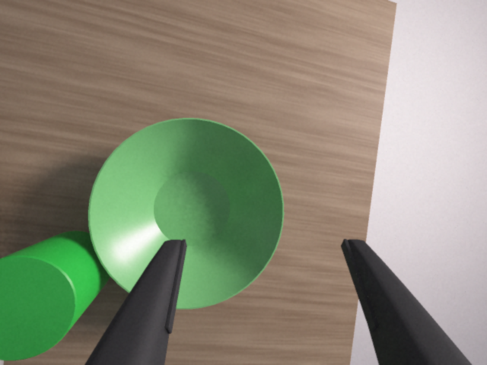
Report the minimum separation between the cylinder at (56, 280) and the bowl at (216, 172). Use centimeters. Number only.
0.4
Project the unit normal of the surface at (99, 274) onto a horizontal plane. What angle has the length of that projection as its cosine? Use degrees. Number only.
0
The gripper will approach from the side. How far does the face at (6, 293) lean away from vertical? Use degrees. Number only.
90
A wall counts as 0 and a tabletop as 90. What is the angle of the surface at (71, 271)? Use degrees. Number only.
0
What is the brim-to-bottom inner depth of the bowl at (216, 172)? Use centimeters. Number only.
3.5
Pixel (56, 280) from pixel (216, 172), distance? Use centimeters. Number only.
13.3
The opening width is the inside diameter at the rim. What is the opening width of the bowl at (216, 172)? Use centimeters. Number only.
14.2
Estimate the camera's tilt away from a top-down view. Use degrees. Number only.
12
